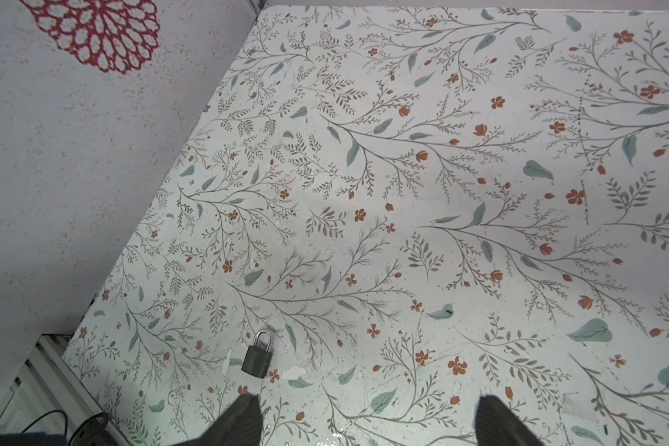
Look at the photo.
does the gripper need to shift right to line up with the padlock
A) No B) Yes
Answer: A
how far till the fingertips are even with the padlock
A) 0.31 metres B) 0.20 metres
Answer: B
